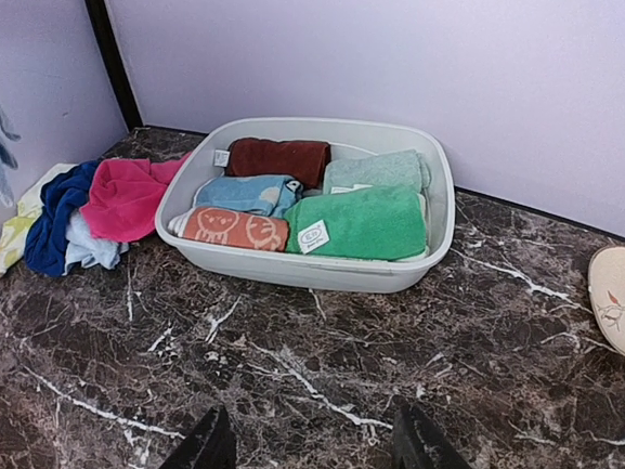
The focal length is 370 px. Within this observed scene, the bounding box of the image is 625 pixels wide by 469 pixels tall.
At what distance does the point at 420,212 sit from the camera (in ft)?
1.24

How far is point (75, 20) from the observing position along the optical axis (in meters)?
0.56

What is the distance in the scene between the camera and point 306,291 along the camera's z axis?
0.44 metres

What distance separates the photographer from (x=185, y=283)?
1.488 ft

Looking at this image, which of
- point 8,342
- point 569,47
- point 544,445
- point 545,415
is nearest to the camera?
point 544,445

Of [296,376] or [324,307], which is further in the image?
[324,307]

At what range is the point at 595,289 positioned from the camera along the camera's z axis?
37.5cm

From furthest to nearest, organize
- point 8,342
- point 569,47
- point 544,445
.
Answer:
point 8,342 → point 569,47 → point 544,445

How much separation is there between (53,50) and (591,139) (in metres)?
0.95

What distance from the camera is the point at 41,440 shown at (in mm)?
301

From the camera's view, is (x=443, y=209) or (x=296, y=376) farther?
(x=443, y=209)

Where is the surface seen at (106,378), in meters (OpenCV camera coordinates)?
(-0.238, 0.166, 0.362)

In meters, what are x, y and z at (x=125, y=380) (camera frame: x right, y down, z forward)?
(-0.211, 0.165, 0.360)

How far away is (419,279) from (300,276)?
135mm

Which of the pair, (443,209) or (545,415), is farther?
(443,209)

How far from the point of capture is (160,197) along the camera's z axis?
0.49 meters

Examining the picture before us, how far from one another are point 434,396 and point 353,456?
10.1cm

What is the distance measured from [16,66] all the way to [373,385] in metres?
0.78

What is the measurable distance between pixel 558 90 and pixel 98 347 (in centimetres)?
67.6

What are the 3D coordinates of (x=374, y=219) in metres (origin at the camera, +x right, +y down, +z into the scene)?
(0.065, -0.016, 0.389)

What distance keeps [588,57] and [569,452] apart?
18.08 inches

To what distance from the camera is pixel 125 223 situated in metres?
0.47

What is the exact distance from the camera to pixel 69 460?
29.0 cm
